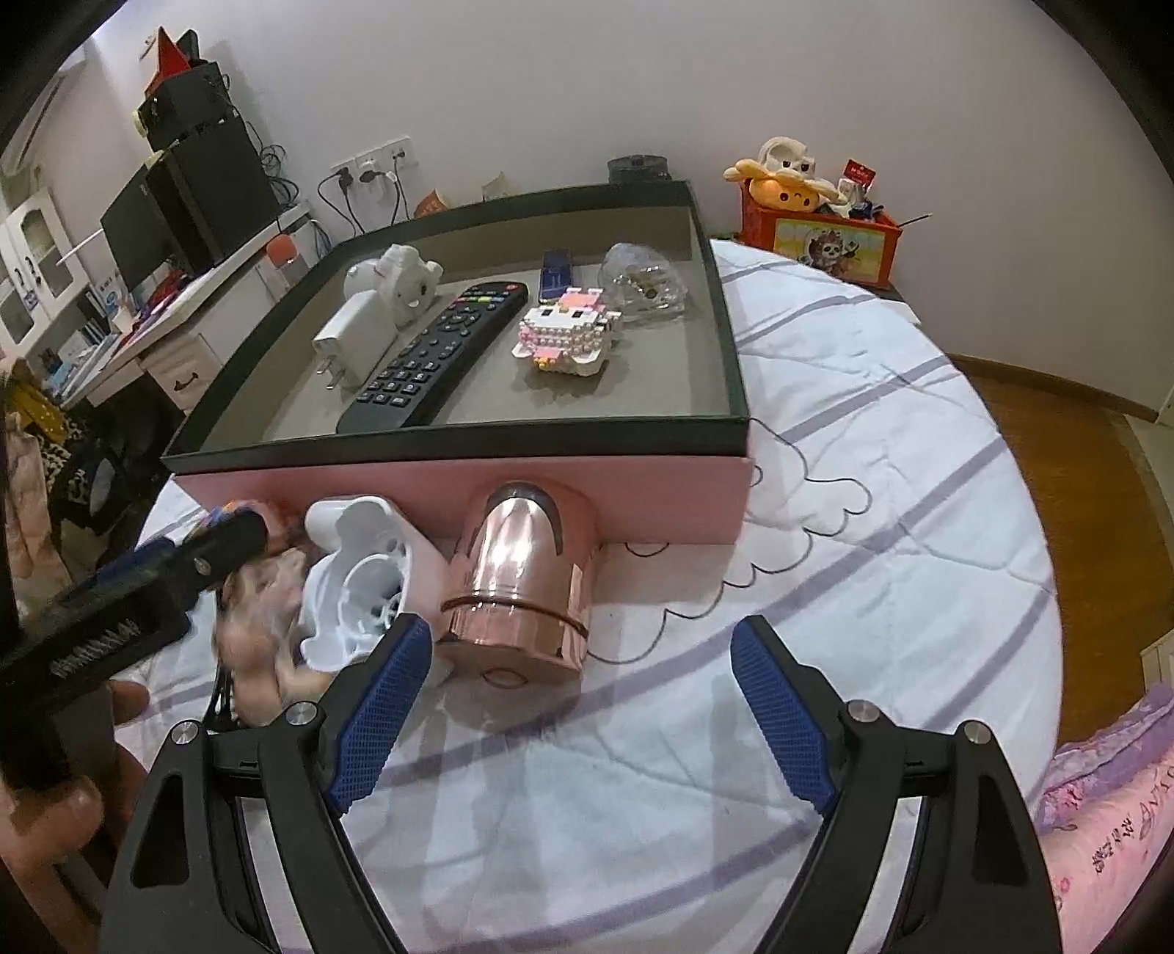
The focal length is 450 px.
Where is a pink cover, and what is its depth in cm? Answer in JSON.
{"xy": [646, 498], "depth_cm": 13.9}
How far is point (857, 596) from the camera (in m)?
0.13
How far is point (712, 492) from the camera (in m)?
0.13
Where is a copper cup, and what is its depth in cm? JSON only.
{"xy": [515, 607], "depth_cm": 11.8}
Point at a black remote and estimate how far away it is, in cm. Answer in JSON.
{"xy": [413, 385], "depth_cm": 20.3}
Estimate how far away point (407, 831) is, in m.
0.11
